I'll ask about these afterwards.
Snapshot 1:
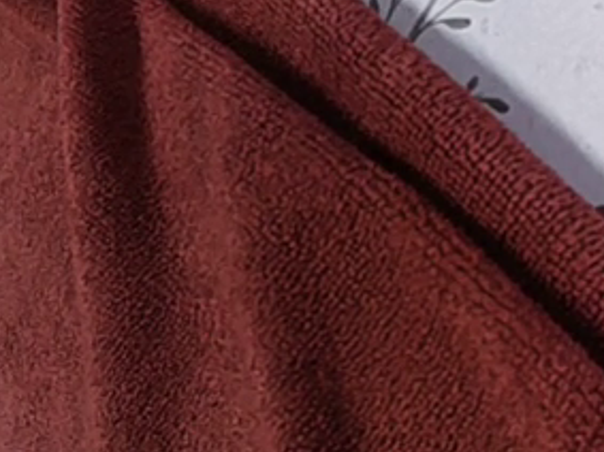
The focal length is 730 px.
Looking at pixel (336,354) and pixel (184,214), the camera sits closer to pixel (336,354).
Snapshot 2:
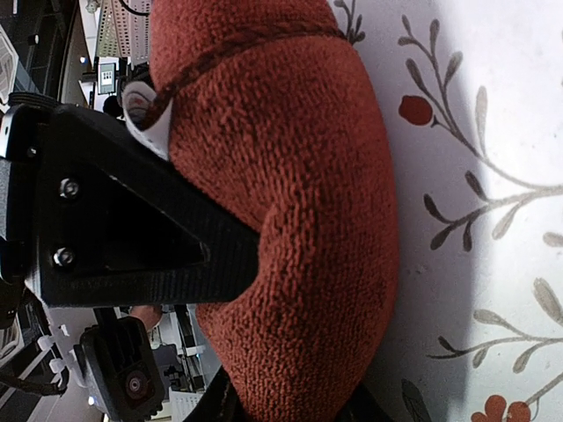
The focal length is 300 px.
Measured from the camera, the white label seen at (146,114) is 6 cm away.
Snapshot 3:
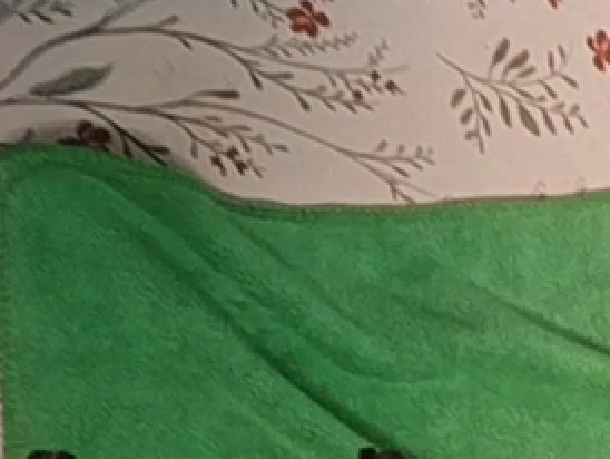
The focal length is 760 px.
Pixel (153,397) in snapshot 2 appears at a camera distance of 13 cm.
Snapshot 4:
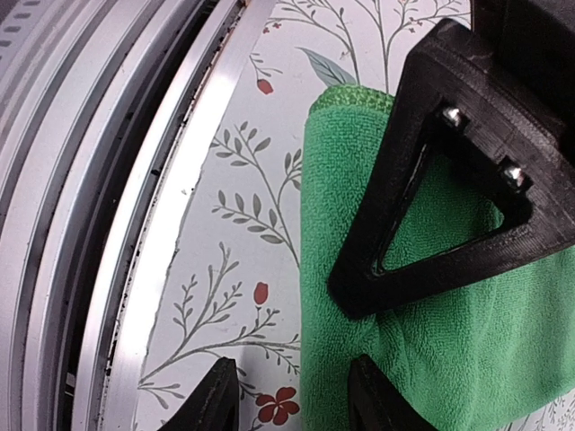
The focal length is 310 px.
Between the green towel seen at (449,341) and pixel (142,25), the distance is 20 cm.
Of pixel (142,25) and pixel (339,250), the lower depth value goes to pixel (339,250).
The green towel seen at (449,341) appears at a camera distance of 9 cm.
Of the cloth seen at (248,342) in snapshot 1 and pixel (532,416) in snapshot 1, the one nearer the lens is pixel (532,416) in snapshot 1.
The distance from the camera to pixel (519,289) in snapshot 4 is 11 cm.
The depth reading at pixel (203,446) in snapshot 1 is 12 cm.
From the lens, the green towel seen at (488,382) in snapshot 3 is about 27 cm away.
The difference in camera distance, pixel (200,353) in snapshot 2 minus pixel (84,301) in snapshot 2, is 51 cm.
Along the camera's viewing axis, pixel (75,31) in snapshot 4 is 12 cm out.
